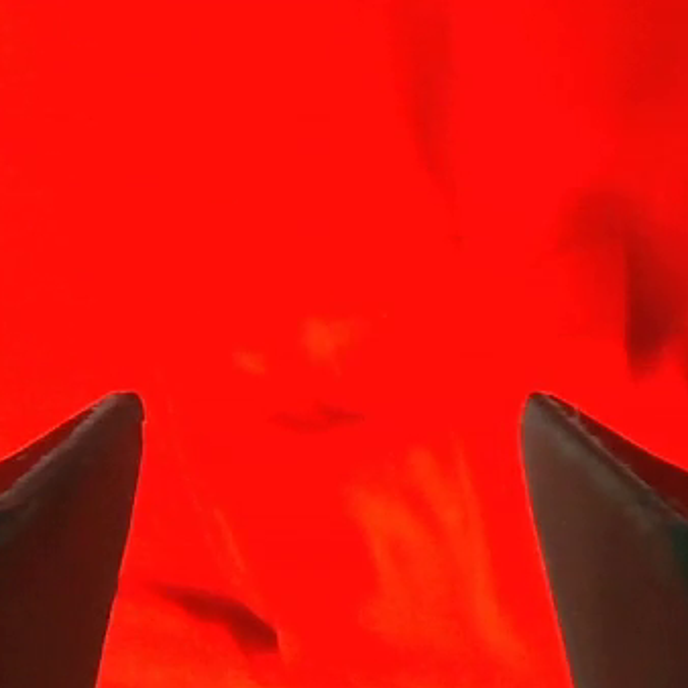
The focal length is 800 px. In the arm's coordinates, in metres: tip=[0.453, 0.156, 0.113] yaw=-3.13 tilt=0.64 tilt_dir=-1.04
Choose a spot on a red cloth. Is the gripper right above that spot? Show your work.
Red cloth: at (345, 133)
Where the gripper would land: (445, 278)
Gap right in the picture ≈ -0.031 m
Gap up in the picture ≈ 0.041 m
Picture right, in the arm's axes = (cos(yaw), sin(yaw)) = (cos(-3.13), sin(-3.13)) = (-1.000, -0.012)
Picture up, in the arm's axes = (-sin(yaw), cos(yaw)) = (0.012, -1.000)
Move = gap right × picture right + gap up × picture up = -0.031 × (-1.000, -0.012) + 0.041 × (0.012, -1.000) = (0.031, -0.041) m
Goal = tip + move = (0.453, 0.156) + (0.031, -0.041) = (0.484, 0.115) m
Distance to move = √(0.031² + (-0.041)²) = 0.051 m
Lined up (within 0.02 m)? 0.051 ≥ 0.02, so no
